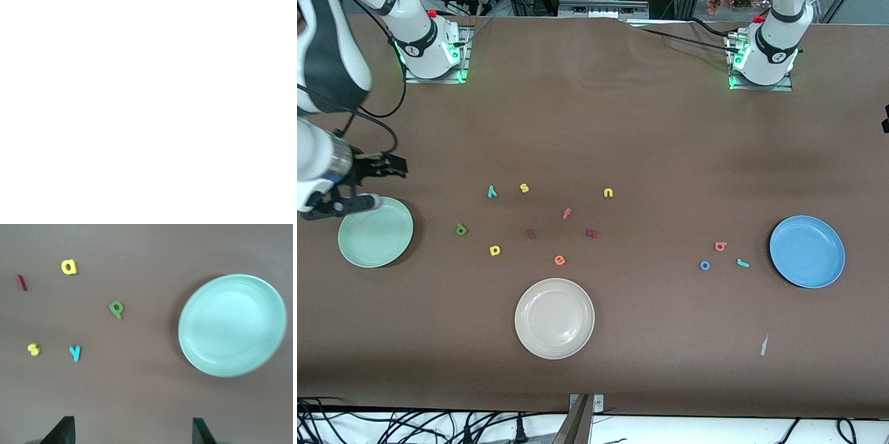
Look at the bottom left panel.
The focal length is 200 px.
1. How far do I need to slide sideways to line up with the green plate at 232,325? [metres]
right: 0.178 metres
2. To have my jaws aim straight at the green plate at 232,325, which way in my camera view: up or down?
up
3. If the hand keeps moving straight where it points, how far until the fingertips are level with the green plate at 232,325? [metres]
0.239 metres
